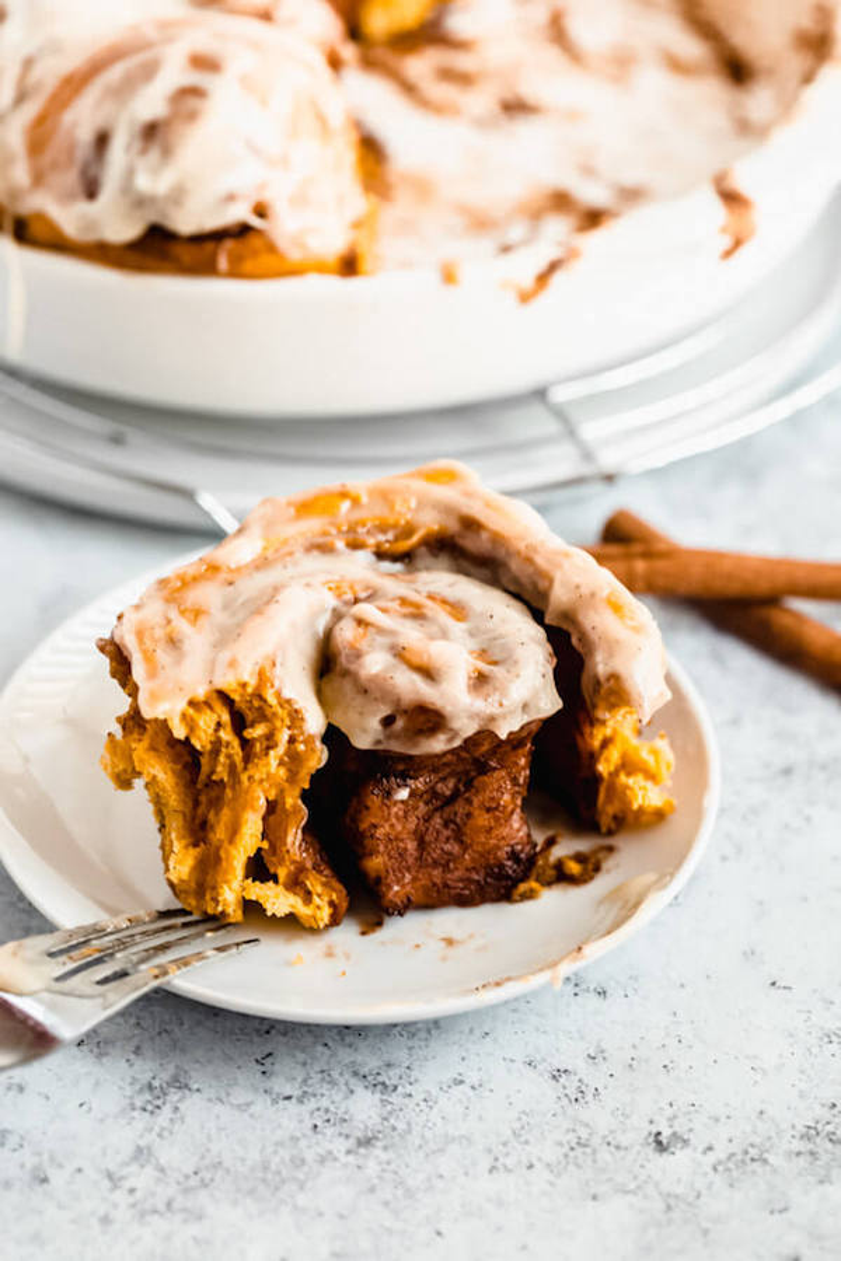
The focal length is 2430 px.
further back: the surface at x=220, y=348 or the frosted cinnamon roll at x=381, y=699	the surface at x=220, y=348
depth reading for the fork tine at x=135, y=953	43.0 cm
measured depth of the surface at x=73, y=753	48.8 cm
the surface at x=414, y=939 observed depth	45.1 cm
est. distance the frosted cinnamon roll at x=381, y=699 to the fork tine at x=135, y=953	6.3 cm
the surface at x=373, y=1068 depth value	44.3 cm
